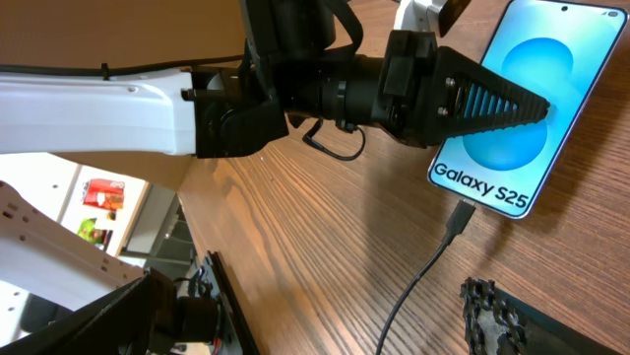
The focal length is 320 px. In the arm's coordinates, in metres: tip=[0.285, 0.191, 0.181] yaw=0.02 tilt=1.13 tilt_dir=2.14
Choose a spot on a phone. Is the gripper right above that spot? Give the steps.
Phone: at (554, 37)
Going straight down, the gripper lands at: (525, 316)
Gap right in the picture ≈ 0.072 m
Gap up in the picture ≈ 0.167 m
Picture right, in the arm's axes = (cos(yaw), sin(yaw)) = (cos(0.02), sin(0.02)) = (1.000, 0.020)
Picture up, in the arm's axes = (-sin(yaw), cos(yaw)) = (-0.020, 1.000)
Move = gap right × picture right + gap up × picture up = 0.072 × (1.000, 0.020) + 0.167 × (-0.020, 1.000) = (0.069, 0.168) m
Target = tip + move = (0.285, 0.191) + (0.069, 0.168) = (0.354, 0.359) m
Distance to move = √(0.069² + 0.168²) = 0.182 m
Lined up (within 0.02 m)? 0.182 ≥ 0.02, so no
